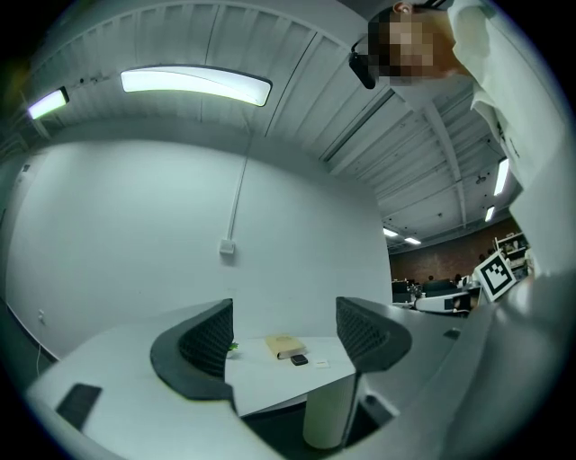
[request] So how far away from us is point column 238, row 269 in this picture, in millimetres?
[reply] It's about 848mm away.
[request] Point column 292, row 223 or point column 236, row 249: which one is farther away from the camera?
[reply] Looks like point column 292, row 223.
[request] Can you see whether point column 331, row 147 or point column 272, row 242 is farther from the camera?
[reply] Point column 331, row 147 sits farther back.
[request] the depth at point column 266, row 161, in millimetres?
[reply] Its depth is about 1230mm.
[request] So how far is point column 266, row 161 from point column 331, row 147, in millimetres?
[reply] Roughly 831mm.
